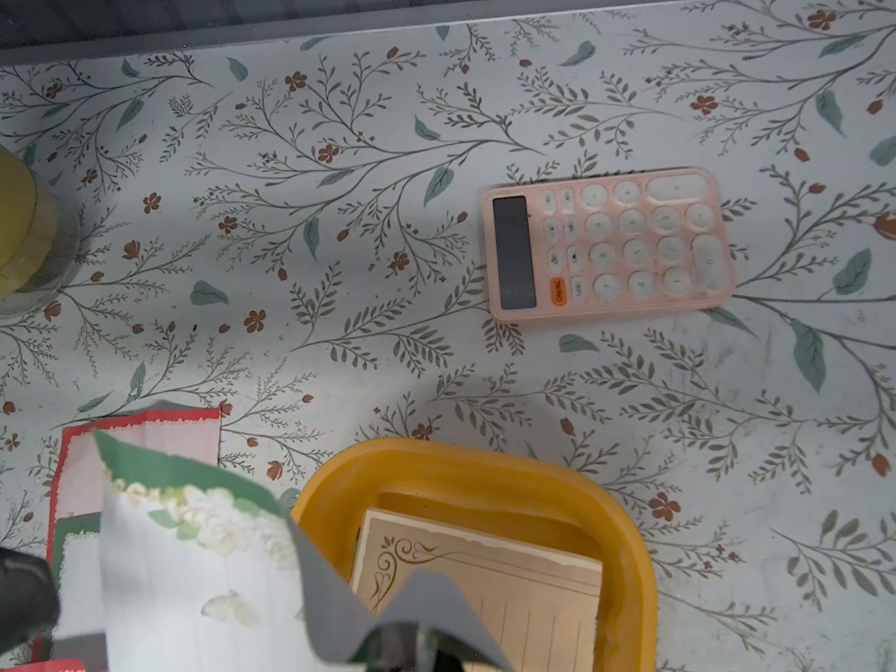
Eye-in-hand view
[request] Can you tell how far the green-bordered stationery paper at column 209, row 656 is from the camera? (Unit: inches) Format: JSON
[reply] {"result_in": 4.6}
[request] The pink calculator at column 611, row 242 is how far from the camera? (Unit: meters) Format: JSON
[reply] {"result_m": 0.304}
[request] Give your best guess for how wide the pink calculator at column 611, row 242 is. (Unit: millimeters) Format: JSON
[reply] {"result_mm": 87}
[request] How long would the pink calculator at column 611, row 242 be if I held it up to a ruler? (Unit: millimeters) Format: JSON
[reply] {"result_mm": 144}
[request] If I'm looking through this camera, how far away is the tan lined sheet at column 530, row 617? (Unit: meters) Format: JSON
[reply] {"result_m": 0.256}
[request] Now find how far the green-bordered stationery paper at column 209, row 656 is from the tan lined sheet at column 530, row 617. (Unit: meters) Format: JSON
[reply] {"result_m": 0.181}
